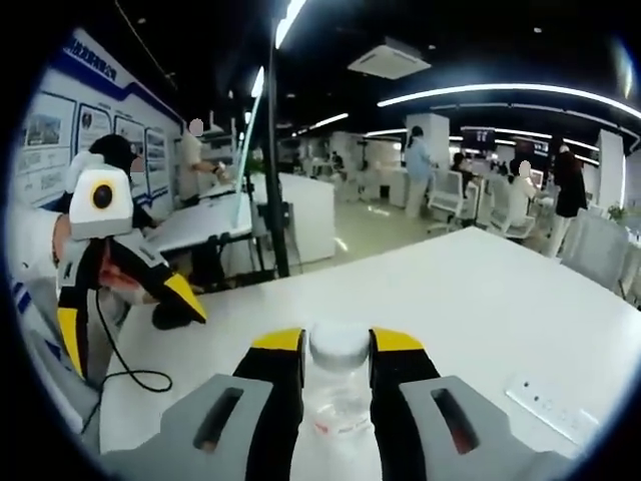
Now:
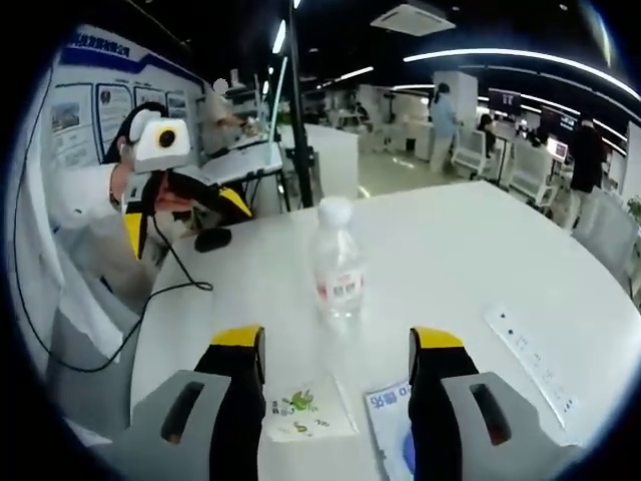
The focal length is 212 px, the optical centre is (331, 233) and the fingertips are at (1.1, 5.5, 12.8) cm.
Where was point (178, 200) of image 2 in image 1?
[124, 277]
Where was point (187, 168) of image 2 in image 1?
[131, 237]
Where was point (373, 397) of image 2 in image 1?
out of view
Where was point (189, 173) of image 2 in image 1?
[132, 246]
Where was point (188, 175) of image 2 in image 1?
[131, 249]
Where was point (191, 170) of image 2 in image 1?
[136, 241]
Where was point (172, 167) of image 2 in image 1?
[113, 235]
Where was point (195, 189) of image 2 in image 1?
[139, 270]
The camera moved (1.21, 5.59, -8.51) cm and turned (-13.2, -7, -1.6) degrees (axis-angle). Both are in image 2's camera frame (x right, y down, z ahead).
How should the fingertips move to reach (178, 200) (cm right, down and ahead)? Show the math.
Same point in image 1: (124, 277)
Lens distortion: too large to triangulate
Depth by eye ≈ 23.2 cm
Right of the camera ≈ -20.9 cm
Down from the camera ≈ -4.5 cm
From the fingertips = (right, down, depth) - fingertips = (-20.9, -4.5, 23.2) - (1.1, 5.5, 12.8) = (-22.0, -10.0, 10.4) cm
Between the fingers? no
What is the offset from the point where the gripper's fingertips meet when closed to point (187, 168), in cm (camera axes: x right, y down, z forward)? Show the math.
Same point in image 1: (131, 237)
Lens distortion: too large to triangulate
Depth by eye ≈ 22.2 cm
Right of the camera ≈ -18.9 cm
Down from the camera ≈ -8.5 cm
From the fingertips = (right, down, depth) - fingertips = (-18.9, -8.5, 22.2) - (1.1, 5.5, 12.8) = (-20.0, -14.0, 9.4) cm
Between the fingers? no
